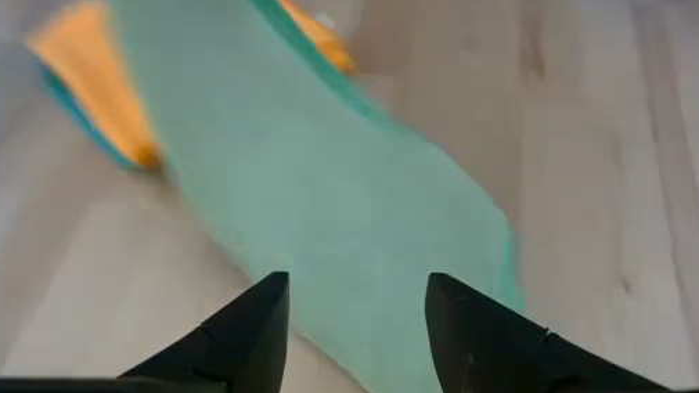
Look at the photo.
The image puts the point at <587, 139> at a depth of 337 mm.
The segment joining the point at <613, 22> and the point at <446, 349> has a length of 419 mm.
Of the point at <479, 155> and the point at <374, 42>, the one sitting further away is the point at <374, 42>.
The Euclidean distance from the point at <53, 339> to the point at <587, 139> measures 378 mm.
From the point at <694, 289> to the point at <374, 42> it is 284 mm.
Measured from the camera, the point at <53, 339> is 244 mm away.
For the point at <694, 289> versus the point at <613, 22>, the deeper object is the point at <613, 22>.
